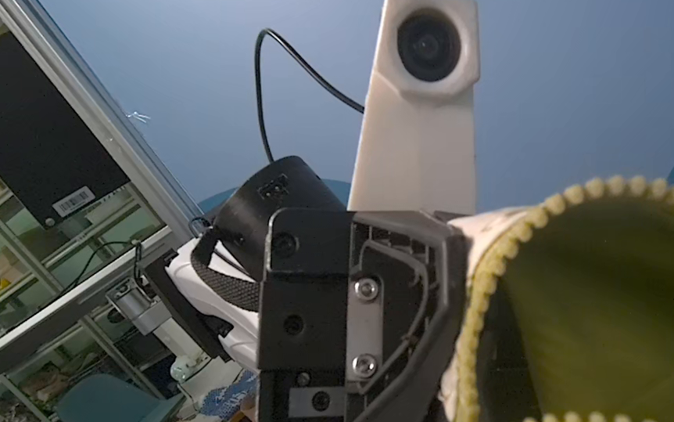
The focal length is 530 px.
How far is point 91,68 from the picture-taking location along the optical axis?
0.768 meters

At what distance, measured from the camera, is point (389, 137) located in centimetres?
17.8

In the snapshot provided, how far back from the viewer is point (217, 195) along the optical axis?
777 millimetres

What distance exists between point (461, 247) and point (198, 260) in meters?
0.336

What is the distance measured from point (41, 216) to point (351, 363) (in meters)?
0.853

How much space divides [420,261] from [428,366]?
26mm

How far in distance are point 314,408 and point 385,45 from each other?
10.8cm

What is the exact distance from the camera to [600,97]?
58.1cm

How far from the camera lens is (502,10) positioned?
590mm

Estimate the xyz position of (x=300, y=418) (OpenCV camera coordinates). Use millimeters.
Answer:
(-10, 59, 164)

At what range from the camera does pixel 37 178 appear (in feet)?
2.924

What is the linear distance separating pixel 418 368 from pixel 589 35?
56.4 cm

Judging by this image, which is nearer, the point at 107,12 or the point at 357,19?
the point at 357,19

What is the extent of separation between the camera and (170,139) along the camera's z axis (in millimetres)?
768

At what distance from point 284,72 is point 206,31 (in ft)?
0.318

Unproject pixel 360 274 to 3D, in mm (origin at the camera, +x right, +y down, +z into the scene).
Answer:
(8, 17, 154)

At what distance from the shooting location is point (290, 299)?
0.544 feet

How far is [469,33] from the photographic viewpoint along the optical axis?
16.9cm

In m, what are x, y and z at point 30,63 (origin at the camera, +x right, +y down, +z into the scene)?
(-0.397, -0.181, 0.871)
